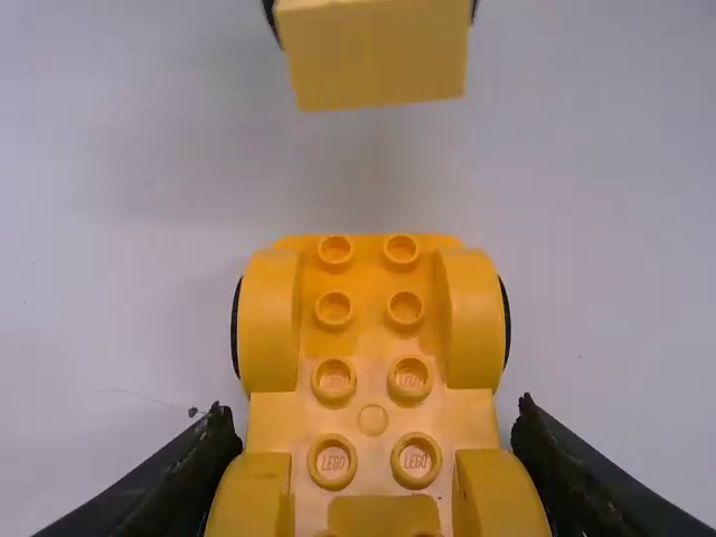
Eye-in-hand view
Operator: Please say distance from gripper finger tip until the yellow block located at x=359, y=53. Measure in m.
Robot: ~0.078 m
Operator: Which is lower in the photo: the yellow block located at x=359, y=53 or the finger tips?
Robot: the finger tips
